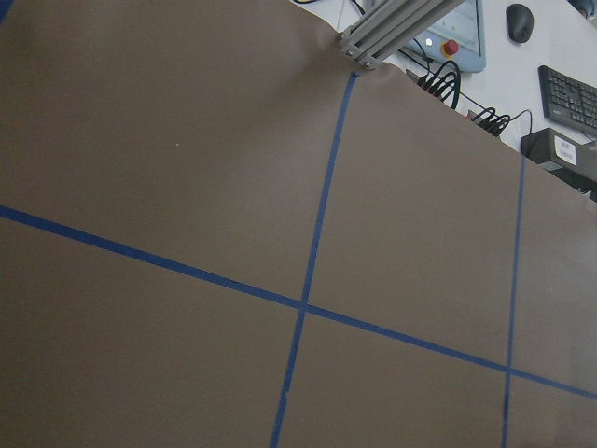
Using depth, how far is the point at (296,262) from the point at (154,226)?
Straight line: 17.1 centimetres.
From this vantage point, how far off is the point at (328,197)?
The camera is 56.8 centimetres from the point at (328,197).
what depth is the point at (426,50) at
It's 86.4 centimetres away.
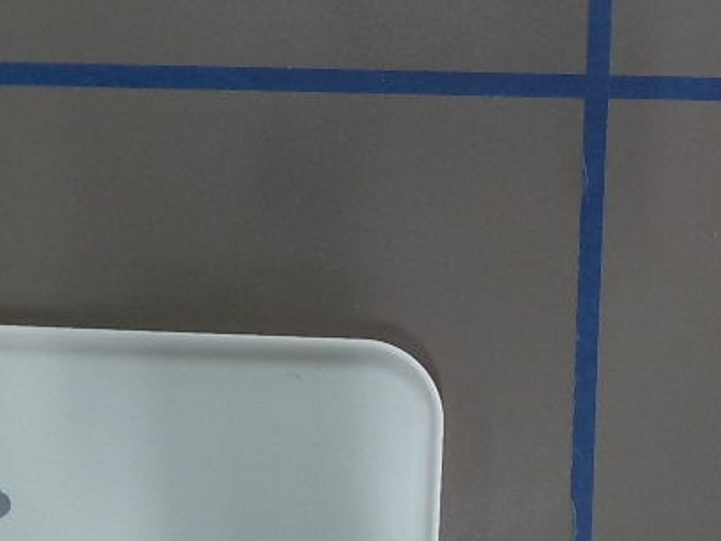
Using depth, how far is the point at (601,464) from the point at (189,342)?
Straight line: 18.8 centimetres.
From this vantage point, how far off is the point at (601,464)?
The camera is 34.7 centimetres from the point at (601,464).
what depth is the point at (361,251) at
It's 35.9 centimetres away.
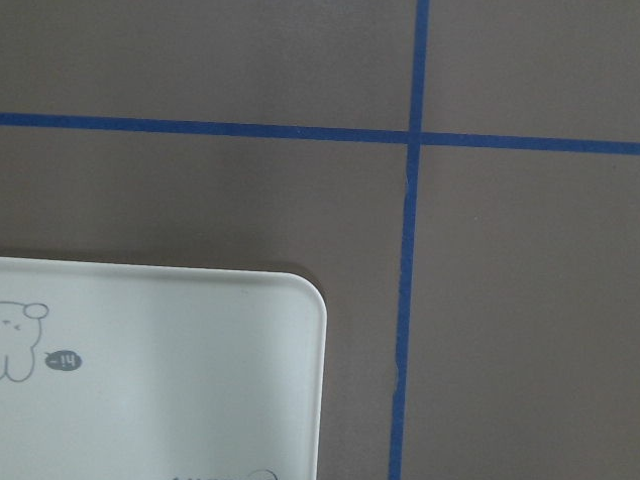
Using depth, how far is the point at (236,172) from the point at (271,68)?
Straight line: 8.7 centimetres.
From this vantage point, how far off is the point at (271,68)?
The camera is 36.8 centimetres from the point at (271,68).
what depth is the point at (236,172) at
It's 37.0 centimetres away.
